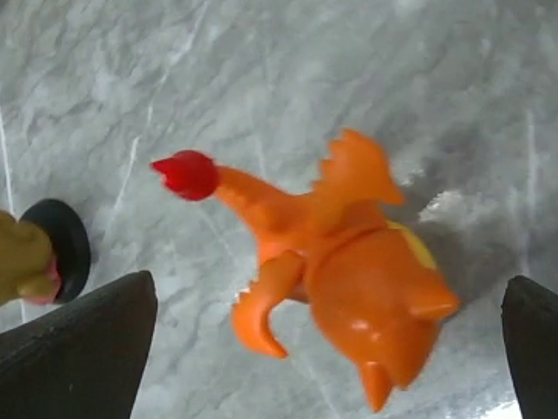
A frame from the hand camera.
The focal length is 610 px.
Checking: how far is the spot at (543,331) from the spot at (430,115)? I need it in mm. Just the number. 86
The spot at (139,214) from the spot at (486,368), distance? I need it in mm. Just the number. 146
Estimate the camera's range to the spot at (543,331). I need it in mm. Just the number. 112
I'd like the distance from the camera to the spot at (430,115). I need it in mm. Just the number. 181
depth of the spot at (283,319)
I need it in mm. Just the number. 215
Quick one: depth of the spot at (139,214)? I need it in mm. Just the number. 250
